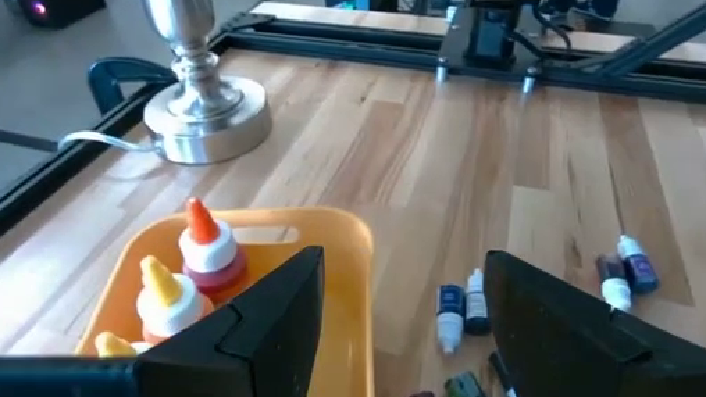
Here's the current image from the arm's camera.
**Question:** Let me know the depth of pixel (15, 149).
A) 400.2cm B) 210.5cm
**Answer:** B

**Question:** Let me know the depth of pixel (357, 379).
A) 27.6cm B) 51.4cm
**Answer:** A

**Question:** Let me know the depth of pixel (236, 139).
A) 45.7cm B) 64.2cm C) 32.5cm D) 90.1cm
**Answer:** A

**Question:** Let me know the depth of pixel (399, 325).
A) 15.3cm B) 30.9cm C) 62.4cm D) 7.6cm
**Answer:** B

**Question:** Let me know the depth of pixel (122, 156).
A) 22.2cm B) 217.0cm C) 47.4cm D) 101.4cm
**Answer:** C

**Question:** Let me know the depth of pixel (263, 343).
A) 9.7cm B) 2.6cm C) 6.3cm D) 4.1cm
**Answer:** C

